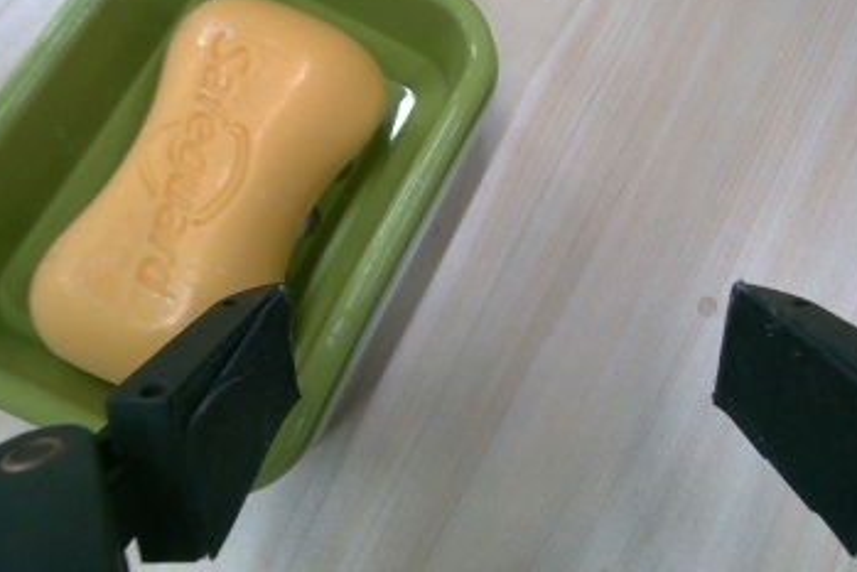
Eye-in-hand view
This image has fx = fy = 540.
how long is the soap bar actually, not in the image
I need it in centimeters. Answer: 8.9
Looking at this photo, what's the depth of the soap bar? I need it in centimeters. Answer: 10.6
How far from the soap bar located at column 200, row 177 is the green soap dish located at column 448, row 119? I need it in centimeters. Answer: 5.4
